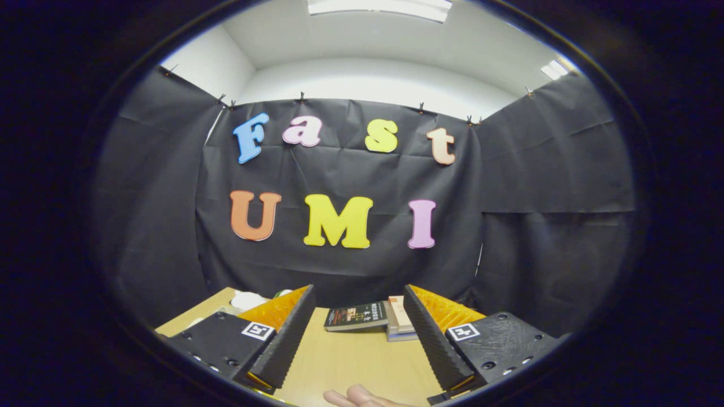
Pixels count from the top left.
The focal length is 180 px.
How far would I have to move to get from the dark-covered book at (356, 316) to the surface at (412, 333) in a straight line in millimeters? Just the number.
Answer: 243
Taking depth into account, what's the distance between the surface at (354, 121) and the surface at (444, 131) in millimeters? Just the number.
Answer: 622
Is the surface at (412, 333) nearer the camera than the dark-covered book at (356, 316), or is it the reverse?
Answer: surface at (412, 333)
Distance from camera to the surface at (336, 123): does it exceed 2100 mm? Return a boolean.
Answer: false
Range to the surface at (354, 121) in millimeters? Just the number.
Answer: 1038
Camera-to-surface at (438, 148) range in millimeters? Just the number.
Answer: 1072
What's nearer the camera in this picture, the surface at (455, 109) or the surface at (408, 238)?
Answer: surface at (408, 238)
